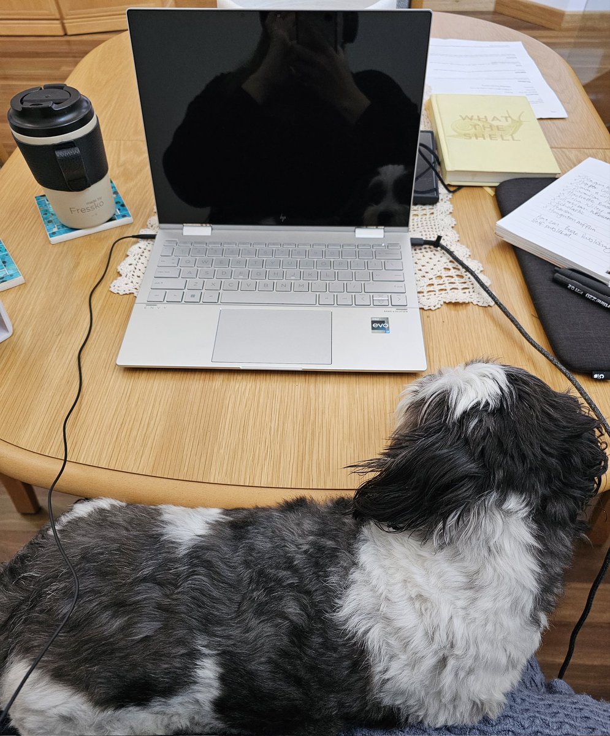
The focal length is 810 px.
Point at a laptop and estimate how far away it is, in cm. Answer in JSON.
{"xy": [279, 187], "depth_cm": 80.2}
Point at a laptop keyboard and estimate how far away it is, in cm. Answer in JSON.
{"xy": [279, 273], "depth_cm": 80.3}
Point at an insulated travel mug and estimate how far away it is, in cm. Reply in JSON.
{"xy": [65, 152], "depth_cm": 77.4}
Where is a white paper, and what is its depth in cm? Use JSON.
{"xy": [489, 72], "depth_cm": 104.1}
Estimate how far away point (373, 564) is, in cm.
66.6
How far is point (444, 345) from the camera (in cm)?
75.6
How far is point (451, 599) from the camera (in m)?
0.641
